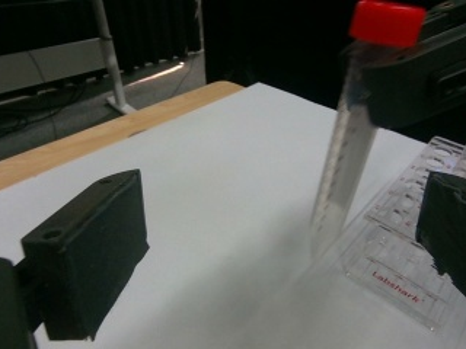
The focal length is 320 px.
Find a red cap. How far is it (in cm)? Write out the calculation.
Location: (388, 22)
Endpoints: (353, 17), (419, 29)
Apparent size = sqrt((419 - 353)^2 + (29 - 17)^2) = 67 px
True size: about 2.2 cm
Depth = focal length * true size / apparent size = 320 * 2.2 / 67 = 10.5 cm
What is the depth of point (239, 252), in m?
0.290
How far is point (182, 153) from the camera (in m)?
0.411
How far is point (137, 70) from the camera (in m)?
2.273
